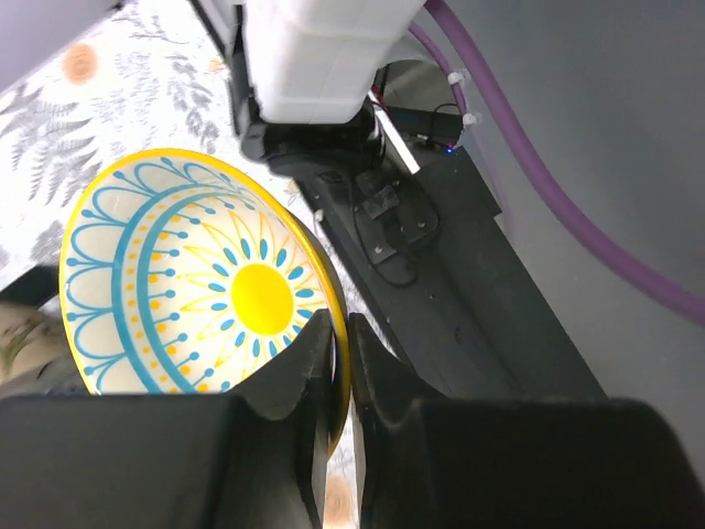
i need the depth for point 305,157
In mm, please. 260 millimeters
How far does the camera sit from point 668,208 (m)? 0.328 meters
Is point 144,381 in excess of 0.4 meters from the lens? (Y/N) N
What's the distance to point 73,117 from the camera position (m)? 0.415 meters
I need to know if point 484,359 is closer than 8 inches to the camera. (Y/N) N
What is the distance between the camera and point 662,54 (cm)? 33.5 centimeters
